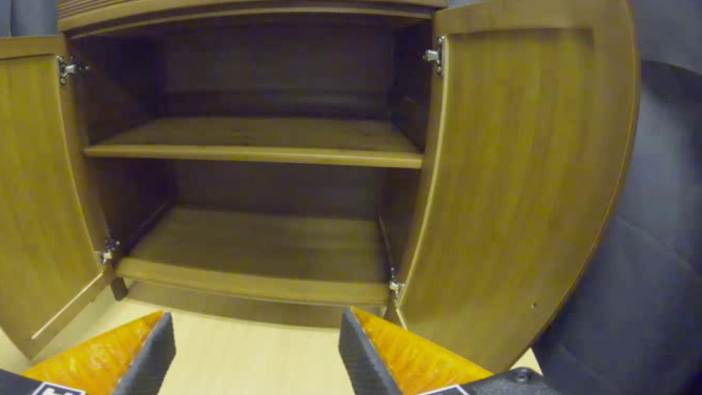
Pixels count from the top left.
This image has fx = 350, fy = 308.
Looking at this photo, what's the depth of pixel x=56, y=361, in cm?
Maybe 6.8cm.

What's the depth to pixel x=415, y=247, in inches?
It's roughly 19.5in from the lens.

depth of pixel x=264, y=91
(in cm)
Pixel x=264, y=91 sits about 72.1cm away.

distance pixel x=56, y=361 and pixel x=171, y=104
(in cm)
~78.6cm

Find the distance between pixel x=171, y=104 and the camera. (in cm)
Close to 70.0cm.

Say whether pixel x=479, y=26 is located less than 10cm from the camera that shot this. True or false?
false

